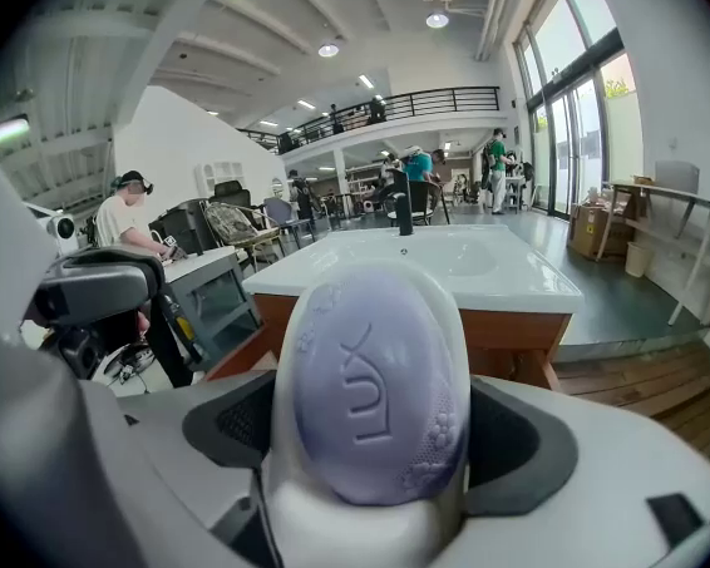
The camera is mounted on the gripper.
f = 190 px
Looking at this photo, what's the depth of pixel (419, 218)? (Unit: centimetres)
147.8
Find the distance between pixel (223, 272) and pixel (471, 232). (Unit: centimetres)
113.9
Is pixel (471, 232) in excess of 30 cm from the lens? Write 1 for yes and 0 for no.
1
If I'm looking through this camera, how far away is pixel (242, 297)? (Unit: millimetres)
1066
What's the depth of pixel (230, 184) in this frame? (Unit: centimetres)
201.0
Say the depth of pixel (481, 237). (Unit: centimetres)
42.1
